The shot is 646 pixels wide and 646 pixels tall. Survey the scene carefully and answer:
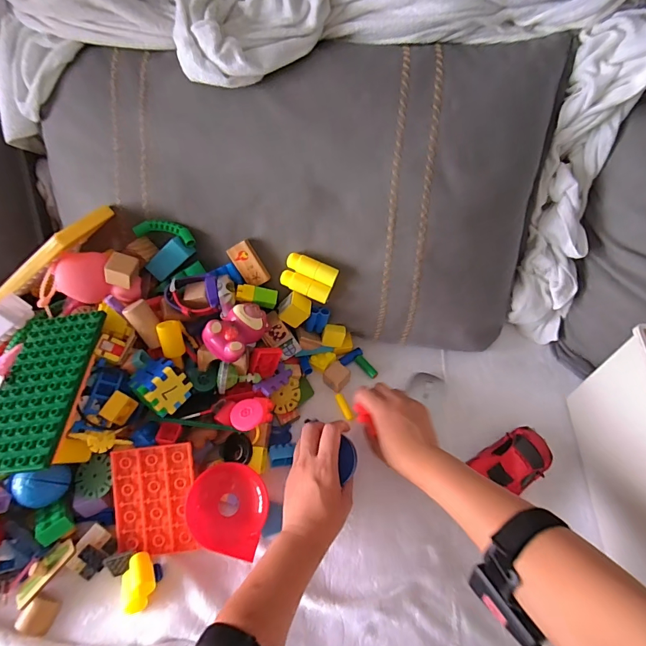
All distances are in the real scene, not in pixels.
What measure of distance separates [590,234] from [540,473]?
1.145ft

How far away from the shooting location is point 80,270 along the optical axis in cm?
44.8

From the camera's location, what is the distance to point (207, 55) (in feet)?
1.36

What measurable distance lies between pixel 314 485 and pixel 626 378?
367mm

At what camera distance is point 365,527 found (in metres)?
0.47

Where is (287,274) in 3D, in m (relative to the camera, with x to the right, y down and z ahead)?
(-0.046, -0.063, 0.497)

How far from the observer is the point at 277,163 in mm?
479

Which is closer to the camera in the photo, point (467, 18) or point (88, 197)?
point (467, 18)

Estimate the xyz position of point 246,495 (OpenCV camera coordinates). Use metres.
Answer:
(-0.091, 0.203, 0.447)

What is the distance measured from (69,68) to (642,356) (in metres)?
0.75

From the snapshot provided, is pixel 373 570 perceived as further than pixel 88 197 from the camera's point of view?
No

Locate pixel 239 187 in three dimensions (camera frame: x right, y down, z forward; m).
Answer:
(-0.108, -0.175, 0.492)

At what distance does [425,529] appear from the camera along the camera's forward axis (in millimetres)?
461

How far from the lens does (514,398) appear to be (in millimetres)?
558

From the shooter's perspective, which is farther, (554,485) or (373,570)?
(554,485)

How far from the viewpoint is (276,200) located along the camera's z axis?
0.49 meters

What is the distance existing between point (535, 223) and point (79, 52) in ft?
2.15

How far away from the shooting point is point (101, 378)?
45.9 centimetres

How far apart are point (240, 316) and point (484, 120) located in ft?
1.22

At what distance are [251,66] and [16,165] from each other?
0.40 meters

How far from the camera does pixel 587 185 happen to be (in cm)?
53.5
